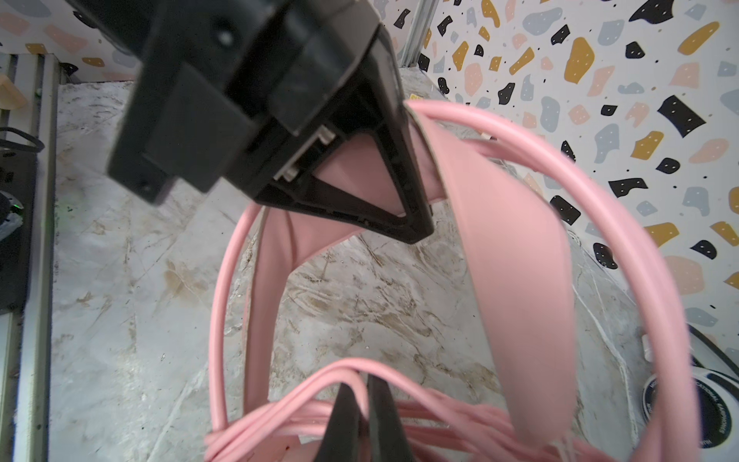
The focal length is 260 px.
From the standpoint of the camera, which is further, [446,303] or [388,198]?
[446,303]

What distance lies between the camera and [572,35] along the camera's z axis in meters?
0.434

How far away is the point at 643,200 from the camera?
0.413 metres

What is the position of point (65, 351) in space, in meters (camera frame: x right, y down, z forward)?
(-0.270, 0.104, 0.235)

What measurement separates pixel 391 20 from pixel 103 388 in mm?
790

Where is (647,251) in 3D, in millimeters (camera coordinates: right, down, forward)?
(67, 5, 61)

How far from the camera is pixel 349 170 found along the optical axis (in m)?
0.109

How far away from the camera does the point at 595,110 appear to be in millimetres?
434

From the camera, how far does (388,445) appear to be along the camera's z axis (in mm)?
60

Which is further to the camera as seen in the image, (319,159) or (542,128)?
(542,128)

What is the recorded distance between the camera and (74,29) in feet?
1.342

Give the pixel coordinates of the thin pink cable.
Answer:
(223,299)

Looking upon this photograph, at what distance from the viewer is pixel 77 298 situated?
25.7 centimetres

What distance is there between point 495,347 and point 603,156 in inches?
21.39

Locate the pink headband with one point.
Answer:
(499, 260)

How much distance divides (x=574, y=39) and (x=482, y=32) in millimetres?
184

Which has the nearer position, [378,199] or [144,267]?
[378,199]

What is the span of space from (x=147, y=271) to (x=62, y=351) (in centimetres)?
8.6

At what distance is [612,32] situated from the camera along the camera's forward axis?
39.4 centimetres
